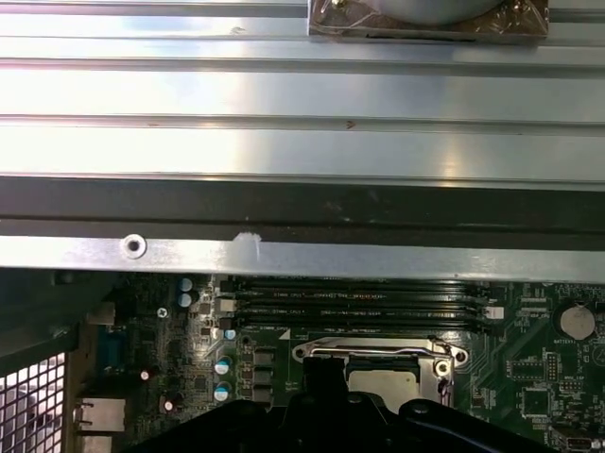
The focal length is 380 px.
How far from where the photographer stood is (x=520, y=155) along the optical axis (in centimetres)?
25.5

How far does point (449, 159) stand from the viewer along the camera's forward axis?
25.6cm

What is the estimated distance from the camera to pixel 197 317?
222 mm

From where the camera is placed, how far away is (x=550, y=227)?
0.243 ft

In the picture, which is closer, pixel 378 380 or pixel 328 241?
pixel 328 241

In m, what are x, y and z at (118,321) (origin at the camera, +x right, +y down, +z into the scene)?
(-0.107, 0.053, 0.220)

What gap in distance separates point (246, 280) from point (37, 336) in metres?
0.103

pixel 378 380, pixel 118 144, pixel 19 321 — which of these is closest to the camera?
pixel 19 321

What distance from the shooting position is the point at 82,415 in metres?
0.190

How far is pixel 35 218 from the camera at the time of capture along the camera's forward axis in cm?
7.5

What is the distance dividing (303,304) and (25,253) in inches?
6.32

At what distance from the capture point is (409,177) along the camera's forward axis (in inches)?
10.04

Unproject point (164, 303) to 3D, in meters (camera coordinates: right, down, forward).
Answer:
(-0.080, 0.043, 0.222)

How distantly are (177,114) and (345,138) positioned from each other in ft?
0.382

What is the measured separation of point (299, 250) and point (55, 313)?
11.9cm

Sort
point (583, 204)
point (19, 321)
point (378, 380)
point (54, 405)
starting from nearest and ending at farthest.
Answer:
point (583, 204)
point (19, 321)
point (54, 405)
point (378, 380)

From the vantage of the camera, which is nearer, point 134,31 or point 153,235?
point 153,235

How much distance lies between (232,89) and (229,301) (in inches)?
5.75

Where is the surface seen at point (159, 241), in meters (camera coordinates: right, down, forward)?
(-0.028, 0.002, 0.075)

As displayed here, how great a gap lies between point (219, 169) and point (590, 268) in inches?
8.56

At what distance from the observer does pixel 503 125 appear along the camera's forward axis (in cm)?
25.7

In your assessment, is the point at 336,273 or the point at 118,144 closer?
the point at 336,273

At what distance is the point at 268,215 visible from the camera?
0.074 m
